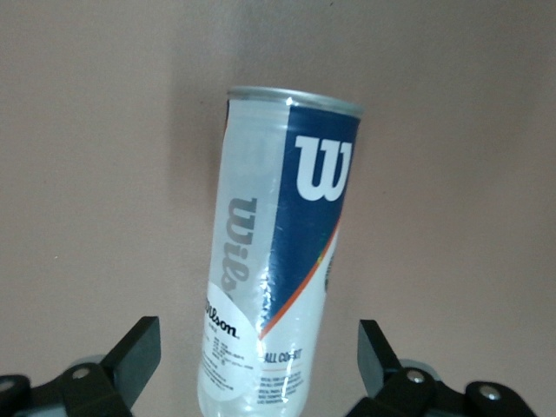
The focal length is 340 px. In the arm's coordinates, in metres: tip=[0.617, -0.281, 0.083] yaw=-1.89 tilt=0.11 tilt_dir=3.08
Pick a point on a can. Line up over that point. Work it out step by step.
Can: at (288, 138)
Where the gripper would land: (260, 323)
Gap right in the picture: about 0.017 m
Gap up in the picture: about 0.096 m
Picture right, in the arm's axes = (cos(yaw), sin(yaw)) = (cos(-1.89), sin(-1.89)) = (-0.314, -0.949)
Picture up, in the arm's axes = (-sin(yaw), cos(yaw)) = (0.949, -0.314)
Move = gap right * picture right + gap up * picture up = 0.017 * (-0.314, -0.949) + 0.096 * (0.949, -0.314) = (0.086, -0.046) m
Goal = tip + move = (0.617, -0.281) + (0.086, -0.046) = (0.703, -0.327) m
Distance to move = sqrt(0.086^2 + (-0.046)^2) = 0.098 m
Lined up already (within 0.02 m)? 0.098 >= 0.02, so no
